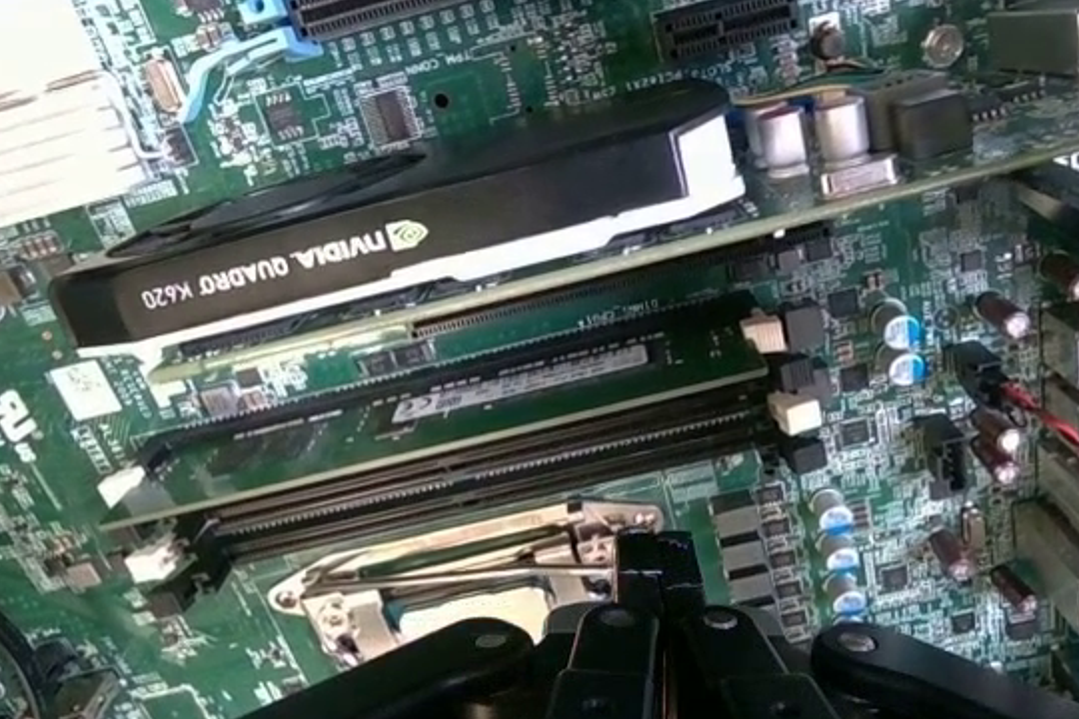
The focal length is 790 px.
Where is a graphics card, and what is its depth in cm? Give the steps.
Location: (578, 176)
Opposite edges: (63, 317), (728, 138)
Apparent size = sqrt((728 - 63)**2 + (317 - 138)**2) = 689 px
Physical size ~ 8.7 cm
Distance = focal length * physical size / apparent size = 790 * 8.7 / 689 = 10.0 cm
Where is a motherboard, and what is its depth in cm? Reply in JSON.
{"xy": [218, 36], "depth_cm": 14.9}
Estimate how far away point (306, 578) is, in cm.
19.7
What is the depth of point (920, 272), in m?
0.173
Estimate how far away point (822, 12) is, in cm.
15.2
